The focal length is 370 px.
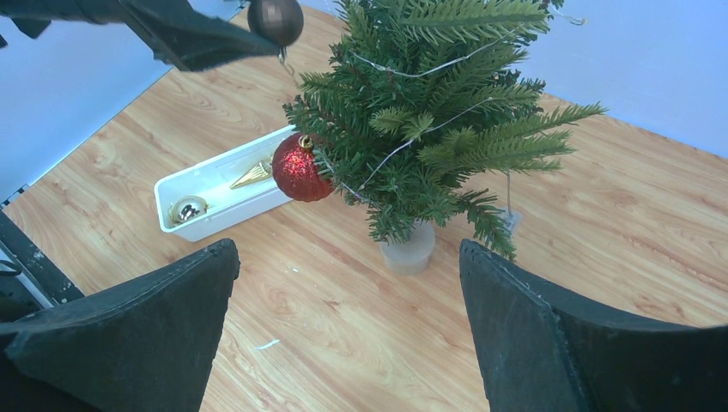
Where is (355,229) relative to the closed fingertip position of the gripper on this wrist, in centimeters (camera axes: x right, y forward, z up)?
(-0.1, 40.5, -2.1)

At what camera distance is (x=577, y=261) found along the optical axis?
19.50 inches

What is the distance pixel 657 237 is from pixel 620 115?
8.23 inches

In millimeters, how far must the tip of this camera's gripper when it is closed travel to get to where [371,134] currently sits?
131

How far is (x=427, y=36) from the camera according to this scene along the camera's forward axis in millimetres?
174

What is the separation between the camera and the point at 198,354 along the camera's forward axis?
0.114 m

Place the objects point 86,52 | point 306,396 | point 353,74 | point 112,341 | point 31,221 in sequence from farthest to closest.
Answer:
point 86,52 → point 31,221 → point 306,396 → point 353,74 → point 112,341

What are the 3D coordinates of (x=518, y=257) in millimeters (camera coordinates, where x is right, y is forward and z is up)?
(218, 505, -74)

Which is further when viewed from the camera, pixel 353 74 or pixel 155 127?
pixel 155 127

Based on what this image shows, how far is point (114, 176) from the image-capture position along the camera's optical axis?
25.85 inches

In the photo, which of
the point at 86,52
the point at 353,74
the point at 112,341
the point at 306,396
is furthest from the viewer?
the point at 86,52

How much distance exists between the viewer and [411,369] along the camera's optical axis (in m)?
0.455

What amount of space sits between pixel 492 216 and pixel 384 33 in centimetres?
16.3

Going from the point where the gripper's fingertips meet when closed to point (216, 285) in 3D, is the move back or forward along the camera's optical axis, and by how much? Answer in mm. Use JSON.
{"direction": "back", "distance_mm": 22}

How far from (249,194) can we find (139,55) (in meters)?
0.465

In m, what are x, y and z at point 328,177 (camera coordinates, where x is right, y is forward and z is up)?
(-0.023, 0.270, 0.019)

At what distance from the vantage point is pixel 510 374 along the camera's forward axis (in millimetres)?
96

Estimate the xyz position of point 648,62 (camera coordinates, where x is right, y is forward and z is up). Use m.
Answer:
(0.400, 0.506, 0.197)

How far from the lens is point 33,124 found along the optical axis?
692 millimetres

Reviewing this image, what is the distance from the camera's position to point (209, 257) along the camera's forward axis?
0.122 meters

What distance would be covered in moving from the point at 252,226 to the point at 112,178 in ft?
0.978

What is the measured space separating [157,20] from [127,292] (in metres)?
0.229

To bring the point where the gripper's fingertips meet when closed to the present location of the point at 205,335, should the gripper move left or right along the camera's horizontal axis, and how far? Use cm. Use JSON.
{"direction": "left", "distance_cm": 4.4}

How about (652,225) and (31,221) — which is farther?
(31,221)

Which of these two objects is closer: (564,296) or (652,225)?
(564,296)

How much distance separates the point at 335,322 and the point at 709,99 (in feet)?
1.942

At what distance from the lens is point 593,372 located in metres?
0.061
